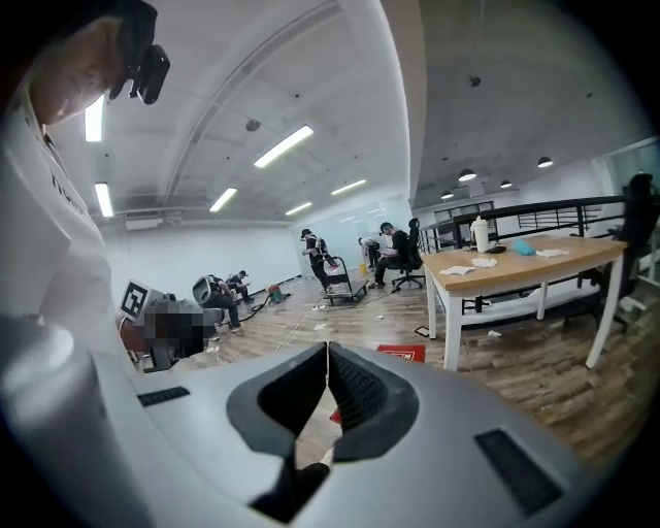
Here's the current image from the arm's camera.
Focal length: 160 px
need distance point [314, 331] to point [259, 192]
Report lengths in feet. Roughly 16.7 feet in a straight line.
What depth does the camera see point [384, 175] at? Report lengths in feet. About 16.6 feet from the camera.
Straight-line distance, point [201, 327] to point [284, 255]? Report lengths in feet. It comes to 21.8 feet.
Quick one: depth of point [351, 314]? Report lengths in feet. 7.2 feet, roughly.
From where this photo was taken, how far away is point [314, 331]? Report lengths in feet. It's roughly 6.4 feet from the lens.
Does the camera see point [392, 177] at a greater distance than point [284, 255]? nope
